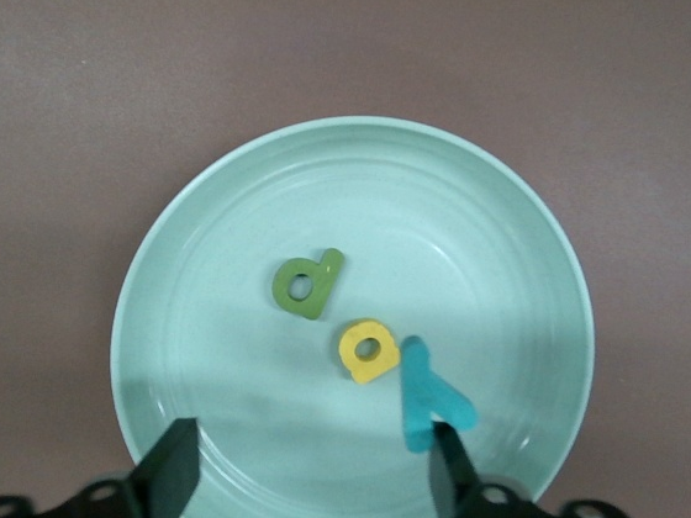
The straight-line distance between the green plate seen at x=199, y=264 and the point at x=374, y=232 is 7.7cm.
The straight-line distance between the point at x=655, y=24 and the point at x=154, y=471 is 27.2cm.
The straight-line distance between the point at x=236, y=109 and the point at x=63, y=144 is 7.4cm.
